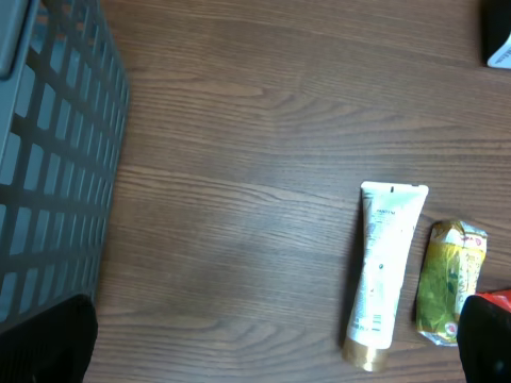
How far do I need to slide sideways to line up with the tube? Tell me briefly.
I'd say 13.8 centimetres right.
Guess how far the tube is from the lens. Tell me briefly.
Close to 39.7 centimetres.
